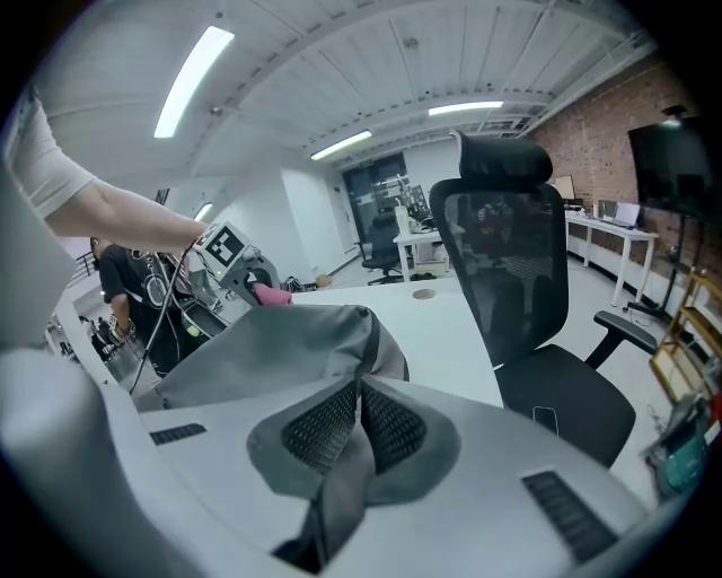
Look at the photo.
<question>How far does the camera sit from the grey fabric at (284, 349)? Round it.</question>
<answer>0.2 meters.</answer>
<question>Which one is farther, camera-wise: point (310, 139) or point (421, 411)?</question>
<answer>Point (310, 139).</answer>
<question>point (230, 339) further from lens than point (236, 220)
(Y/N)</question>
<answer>N.</answer>
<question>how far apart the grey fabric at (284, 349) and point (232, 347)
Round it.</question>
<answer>0.1 meters.</answer>
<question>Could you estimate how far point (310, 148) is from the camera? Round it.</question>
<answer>2.8 meters.</answer>
